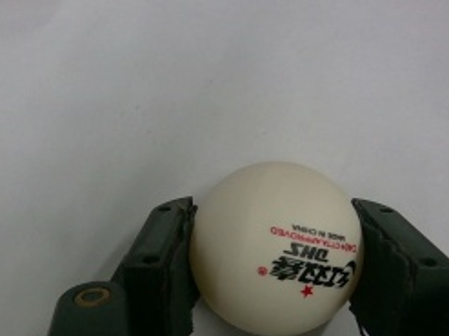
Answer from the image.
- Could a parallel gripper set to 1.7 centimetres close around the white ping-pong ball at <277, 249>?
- no
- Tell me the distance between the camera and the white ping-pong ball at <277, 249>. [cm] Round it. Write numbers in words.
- seven centimetres
